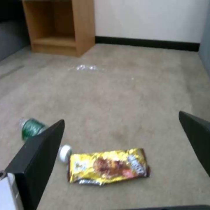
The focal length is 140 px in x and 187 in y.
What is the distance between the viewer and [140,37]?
114.2cm

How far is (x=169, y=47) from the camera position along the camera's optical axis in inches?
43.08

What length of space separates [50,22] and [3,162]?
1053 mm

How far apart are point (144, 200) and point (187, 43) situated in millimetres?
1030

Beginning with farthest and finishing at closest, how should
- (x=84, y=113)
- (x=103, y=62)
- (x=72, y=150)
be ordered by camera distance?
(x=103, y=62) → (x=84, y=113) → (x=72, y=150)

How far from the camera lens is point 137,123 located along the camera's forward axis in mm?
499

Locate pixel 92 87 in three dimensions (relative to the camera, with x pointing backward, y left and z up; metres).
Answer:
(-0.701, 0.062, 0.065)

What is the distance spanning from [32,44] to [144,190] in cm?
110.8

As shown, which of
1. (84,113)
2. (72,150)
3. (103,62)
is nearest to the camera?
(72,150)

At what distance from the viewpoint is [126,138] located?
454 millimetres

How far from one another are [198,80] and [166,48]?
45.7 cm

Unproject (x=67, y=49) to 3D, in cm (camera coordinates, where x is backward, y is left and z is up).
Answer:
(-103.1, 26.6, 29.4)

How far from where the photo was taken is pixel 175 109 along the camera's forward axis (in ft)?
1.817

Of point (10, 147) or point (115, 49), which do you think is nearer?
point (10, 147)

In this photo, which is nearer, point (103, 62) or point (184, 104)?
point (184, 104)

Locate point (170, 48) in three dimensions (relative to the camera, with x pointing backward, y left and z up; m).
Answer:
(-1.094, -0.511, 0.331)

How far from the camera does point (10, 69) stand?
34.49 inches

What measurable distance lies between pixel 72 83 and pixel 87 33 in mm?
476

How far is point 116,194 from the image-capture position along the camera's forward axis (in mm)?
328

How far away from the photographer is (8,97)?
0.647 meters

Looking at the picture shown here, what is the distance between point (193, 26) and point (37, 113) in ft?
3.572

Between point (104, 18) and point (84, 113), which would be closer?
point (84, 113)

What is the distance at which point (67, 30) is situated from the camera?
1258 millimetres
